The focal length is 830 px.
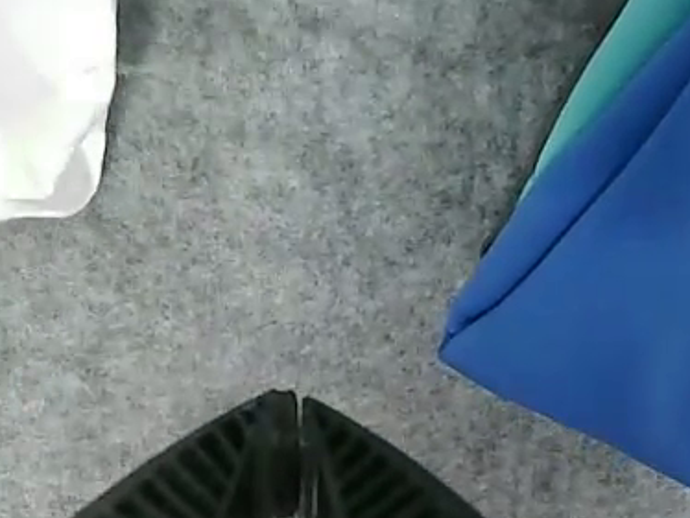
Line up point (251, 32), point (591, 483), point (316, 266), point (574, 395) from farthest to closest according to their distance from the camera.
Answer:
point (591, 483), point (316, 266), point (251, 32), point (574, 395)

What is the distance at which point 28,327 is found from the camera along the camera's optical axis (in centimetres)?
22.8

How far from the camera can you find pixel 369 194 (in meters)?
0.210

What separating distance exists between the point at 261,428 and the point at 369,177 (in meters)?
0.098

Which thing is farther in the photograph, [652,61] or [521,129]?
[521,129]

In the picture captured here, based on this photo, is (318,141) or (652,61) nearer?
(652,61)

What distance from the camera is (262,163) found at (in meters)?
0.208

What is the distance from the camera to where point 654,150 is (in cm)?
14.6

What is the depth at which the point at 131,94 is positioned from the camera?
20.2cm

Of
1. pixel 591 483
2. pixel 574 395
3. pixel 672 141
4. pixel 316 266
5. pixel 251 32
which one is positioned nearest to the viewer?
pixel 672 141

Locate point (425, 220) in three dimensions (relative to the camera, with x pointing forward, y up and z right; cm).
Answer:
(21.3, 1.0, 2.1)

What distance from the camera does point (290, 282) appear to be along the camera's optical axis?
0.221 metres

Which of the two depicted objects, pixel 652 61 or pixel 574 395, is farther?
pixel 574 395

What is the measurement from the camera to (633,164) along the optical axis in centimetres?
14.8

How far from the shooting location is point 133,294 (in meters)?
0.223

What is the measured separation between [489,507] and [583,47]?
137mm

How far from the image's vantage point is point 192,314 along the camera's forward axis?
0.739ft

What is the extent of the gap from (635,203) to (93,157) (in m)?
0.130

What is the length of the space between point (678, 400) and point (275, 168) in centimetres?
10.7

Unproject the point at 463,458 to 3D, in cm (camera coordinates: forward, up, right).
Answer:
(24.2, -5.8, 3.5)

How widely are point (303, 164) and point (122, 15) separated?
54 mm

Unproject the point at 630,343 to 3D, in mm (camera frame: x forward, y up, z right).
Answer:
(164, -17, 56)

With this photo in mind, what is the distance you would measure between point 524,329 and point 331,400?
8.0 cm
